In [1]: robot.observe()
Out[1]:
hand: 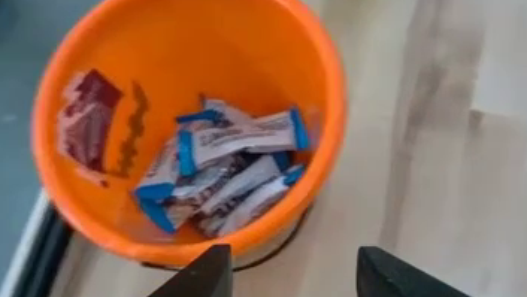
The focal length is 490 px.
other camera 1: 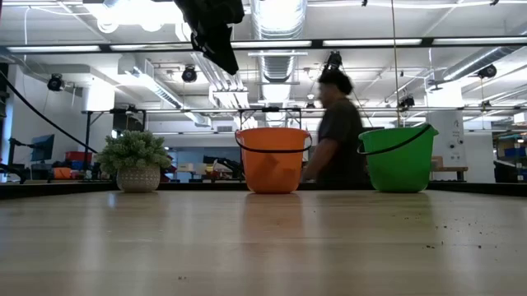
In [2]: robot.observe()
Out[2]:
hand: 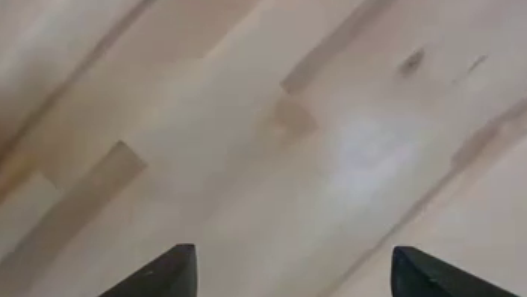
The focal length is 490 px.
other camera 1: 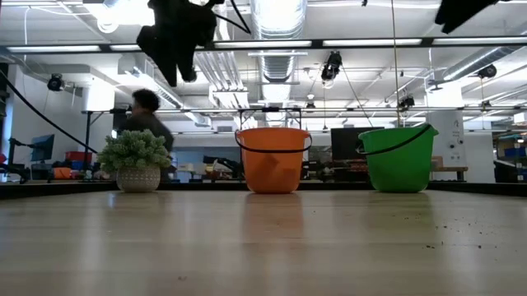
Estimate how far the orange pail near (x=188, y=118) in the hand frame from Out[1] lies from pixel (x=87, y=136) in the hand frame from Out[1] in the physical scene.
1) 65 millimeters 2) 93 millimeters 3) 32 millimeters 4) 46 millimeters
2
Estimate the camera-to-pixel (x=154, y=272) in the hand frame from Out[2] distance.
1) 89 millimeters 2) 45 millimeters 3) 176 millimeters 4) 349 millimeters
1
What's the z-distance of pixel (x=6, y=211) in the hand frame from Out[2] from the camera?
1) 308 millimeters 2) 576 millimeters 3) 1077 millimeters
1
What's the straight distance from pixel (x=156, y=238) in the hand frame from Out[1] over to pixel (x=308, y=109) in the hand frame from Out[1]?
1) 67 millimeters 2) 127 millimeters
2
